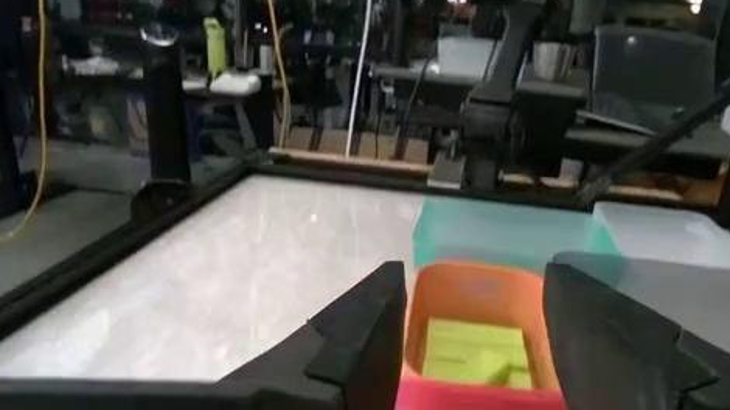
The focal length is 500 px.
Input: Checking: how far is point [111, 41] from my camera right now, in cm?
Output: It's 294.2 cm away.
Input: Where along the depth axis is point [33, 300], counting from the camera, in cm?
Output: It's 43.0 cm away.
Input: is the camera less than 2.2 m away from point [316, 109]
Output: no
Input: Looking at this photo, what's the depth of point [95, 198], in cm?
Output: Approximately 307.0 cm.
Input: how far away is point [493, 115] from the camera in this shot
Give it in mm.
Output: It's roughly 688 mm from the lens.
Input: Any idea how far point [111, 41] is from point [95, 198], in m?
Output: It's about 0.898 m.
